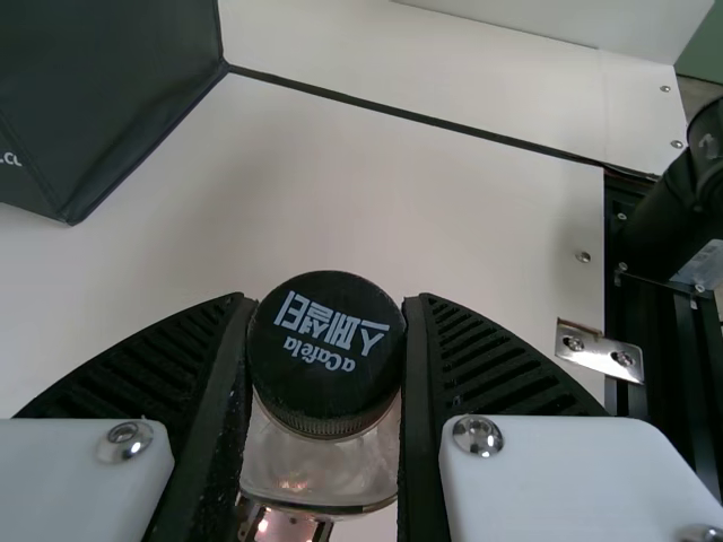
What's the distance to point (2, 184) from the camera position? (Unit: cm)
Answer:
37
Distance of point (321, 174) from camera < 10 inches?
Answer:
No
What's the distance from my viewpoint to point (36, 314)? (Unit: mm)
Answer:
336
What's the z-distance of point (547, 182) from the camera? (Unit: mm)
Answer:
475
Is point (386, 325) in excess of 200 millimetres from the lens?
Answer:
No
